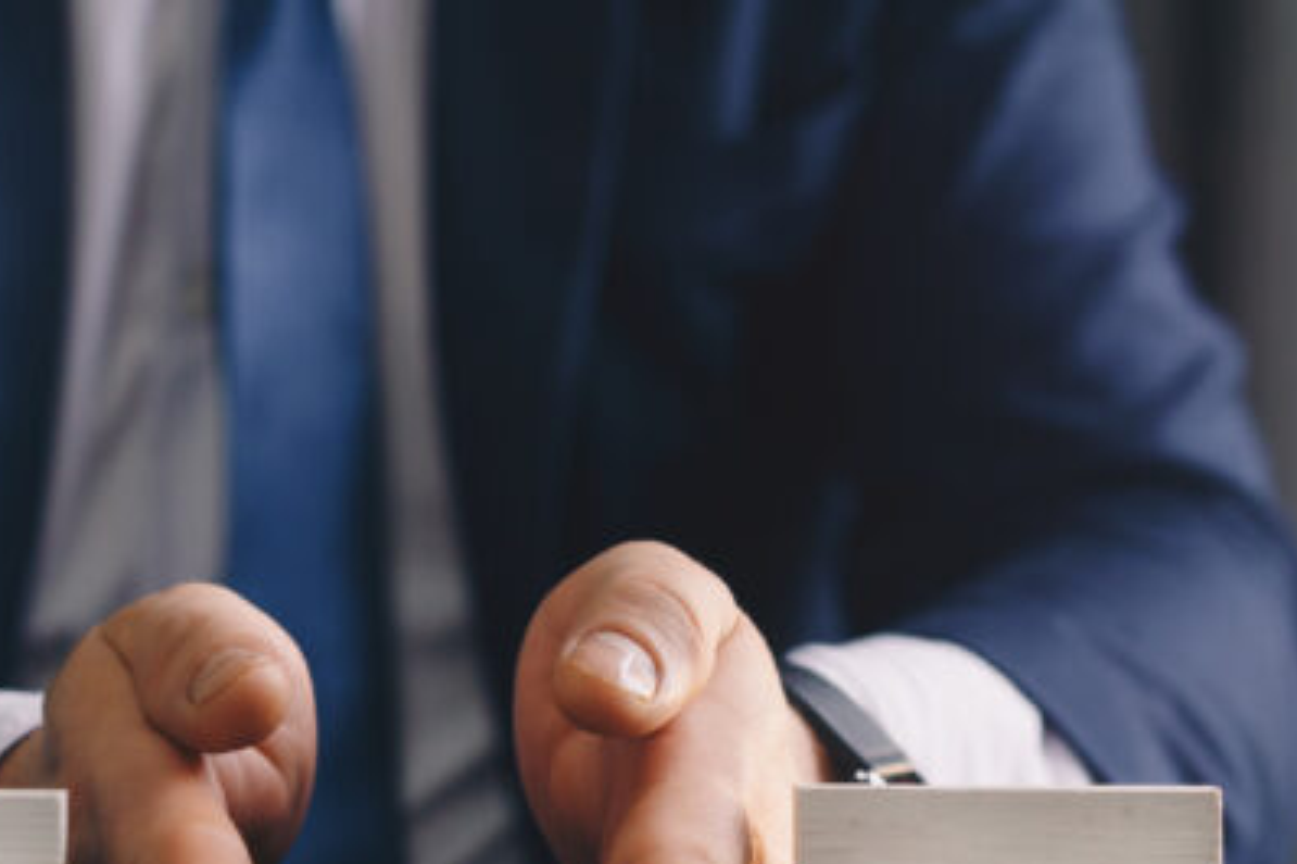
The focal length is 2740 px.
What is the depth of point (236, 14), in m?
0.84
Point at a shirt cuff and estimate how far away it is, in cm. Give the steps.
Location: (946, 712)
Edge pixels: (803, 647), (1090, 780)
Apparent size = √((1090 − 803)² + (780 − 647)²) = 316 px
Physical size ≈ 7.4 cm
Depth = focal length × physical size / apparent size = 2740 × 7.4 / 316 = 64.2 cm
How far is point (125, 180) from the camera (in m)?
0.89
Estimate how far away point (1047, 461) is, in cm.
87.9
